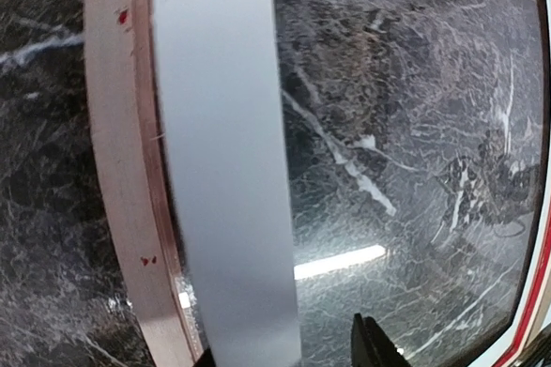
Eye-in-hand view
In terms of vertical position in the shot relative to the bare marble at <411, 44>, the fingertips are further down.
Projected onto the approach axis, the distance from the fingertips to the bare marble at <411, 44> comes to 92 mm.
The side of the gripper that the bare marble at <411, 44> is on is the right.
